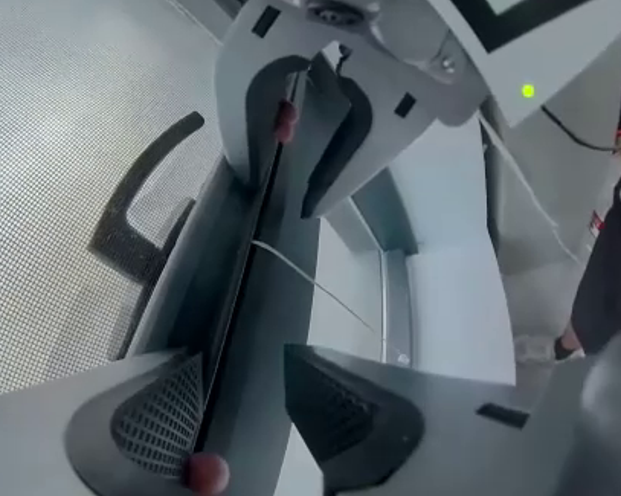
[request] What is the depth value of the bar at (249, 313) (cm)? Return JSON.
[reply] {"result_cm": 10.9}
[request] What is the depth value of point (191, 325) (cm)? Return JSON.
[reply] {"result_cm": 8.7}
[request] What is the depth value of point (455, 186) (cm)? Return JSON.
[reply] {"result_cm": 62.9}
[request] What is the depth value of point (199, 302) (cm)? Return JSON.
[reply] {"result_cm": 9.2}
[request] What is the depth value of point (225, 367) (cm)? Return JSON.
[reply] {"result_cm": 9.4}
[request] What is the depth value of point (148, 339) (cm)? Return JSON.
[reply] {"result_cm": 7.4}
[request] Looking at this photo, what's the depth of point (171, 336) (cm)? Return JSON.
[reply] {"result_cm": 8.1}
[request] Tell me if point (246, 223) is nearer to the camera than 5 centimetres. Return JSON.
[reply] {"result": false}
